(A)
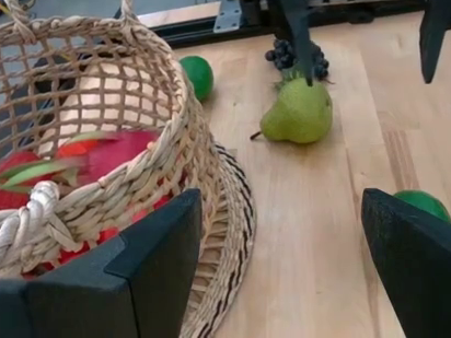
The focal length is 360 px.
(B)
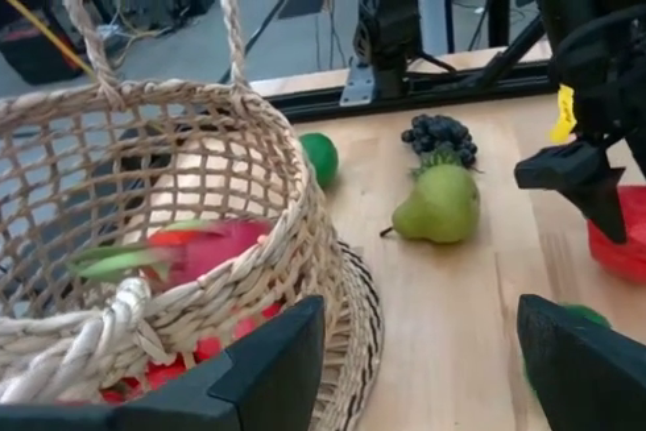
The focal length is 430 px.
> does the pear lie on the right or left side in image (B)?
right
